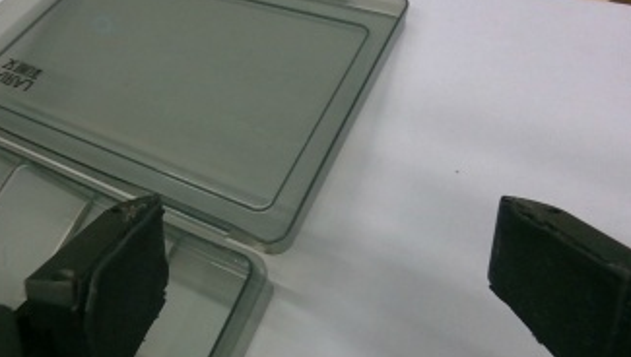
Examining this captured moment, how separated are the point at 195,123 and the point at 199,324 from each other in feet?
0.295

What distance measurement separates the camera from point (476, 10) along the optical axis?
20.2cm

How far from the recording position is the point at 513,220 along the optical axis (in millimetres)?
91

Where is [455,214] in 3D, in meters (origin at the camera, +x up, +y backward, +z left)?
(-0.014, -0.166, -0.054)

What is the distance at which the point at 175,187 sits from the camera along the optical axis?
0.180 meters

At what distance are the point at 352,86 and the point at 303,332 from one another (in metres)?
0.108

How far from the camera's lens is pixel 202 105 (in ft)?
0.647

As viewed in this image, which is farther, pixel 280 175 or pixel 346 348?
pixel 280 175

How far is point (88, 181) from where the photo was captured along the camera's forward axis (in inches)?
6.01

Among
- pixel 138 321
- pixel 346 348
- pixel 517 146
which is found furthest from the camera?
pixel 517 146

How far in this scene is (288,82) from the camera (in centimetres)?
19.8

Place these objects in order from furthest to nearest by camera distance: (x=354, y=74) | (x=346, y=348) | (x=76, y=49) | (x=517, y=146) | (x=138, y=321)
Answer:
1. (x=76, y=49)
2. (x=354, y=74)
3. (x=517, y=146)
4. (x=346, y=348)
5. (x=138, y=321)

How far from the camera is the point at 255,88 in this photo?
0.198m

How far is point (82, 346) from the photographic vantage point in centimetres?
6.0

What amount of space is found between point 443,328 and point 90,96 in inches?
7.63

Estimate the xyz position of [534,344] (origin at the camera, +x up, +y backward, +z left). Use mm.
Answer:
(-57, -145, -74)

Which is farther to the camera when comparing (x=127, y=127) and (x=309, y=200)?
(x=127, y=127)

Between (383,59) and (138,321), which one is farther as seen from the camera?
(383,59)

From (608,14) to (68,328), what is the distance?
230 mm

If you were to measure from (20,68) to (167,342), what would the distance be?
0.175 m

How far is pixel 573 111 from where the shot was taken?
177 mm

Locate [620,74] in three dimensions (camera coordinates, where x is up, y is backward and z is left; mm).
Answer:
(42, -181, -124)

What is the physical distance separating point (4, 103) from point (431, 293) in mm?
227
